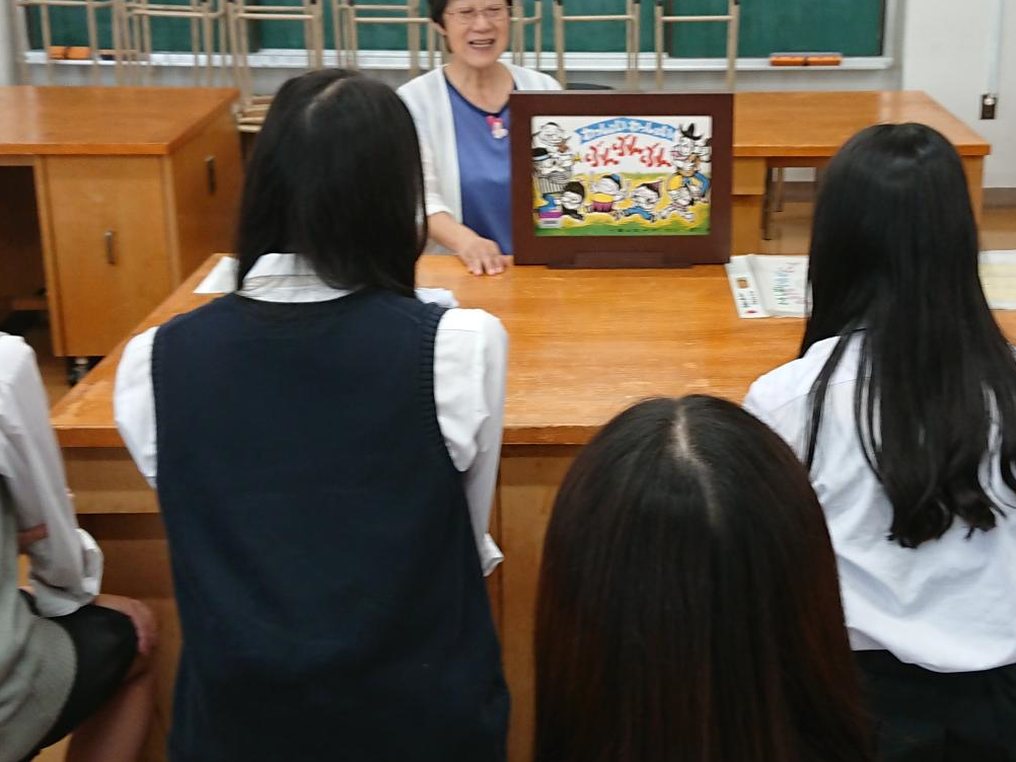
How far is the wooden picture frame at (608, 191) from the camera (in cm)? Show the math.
Edge pixels: (511, 179), (732, 179)
Physical size ≈ 37.2 cm
Apparent size = 732 - 511 = 221 px
Focal length ≈ 1450 px
Distance from the camera = focal length * physical size / apparent size = 1450 * 37.2 / 221 = 244.1 cm
